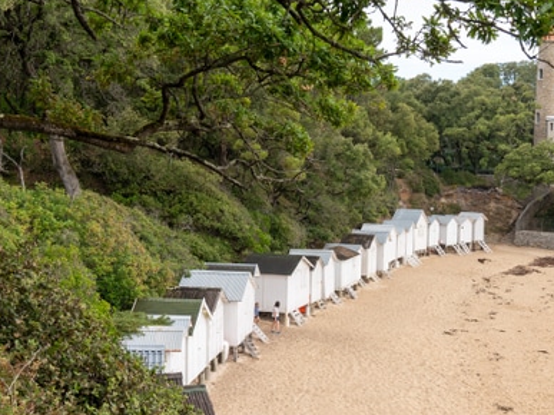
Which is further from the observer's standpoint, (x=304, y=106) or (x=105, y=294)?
(x=105, y=294)

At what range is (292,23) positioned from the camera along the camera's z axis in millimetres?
6998

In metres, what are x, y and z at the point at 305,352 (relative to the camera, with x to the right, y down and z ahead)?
(1.01, 4.89, 24.23)

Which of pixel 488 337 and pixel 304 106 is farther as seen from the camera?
pixel 488 337

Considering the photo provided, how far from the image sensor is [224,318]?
2236 centimetres

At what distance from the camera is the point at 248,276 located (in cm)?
2337

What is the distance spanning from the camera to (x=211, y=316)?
2062 centimetres

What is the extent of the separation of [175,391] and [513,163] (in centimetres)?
4850

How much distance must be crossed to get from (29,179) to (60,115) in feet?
85.6

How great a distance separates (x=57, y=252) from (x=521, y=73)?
203 feet

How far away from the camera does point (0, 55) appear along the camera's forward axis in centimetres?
3001

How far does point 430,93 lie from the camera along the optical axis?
6653 cm

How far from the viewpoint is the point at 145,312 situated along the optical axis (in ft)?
63.0

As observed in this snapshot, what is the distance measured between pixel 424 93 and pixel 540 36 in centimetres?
6313

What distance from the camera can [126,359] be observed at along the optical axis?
26.1 ft

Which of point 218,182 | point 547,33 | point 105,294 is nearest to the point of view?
point 547,33

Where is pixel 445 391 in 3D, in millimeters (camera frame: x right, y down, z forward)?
(5106, 5557, 21109)

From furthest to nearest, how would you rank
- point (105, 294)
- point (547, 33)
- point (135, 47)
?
point (105, 294) > point (135, 47) > point (547, 33)

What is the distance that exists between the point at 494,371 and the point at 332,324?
7370mm

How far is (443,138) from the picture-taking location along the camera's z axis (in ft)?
215

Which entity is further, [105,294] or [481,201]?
[481,201]

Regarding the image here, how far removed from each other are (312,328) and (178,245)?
5.83m

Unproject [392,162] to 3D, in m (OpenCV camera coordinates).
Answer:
(8.71, -3.26, 53.84)
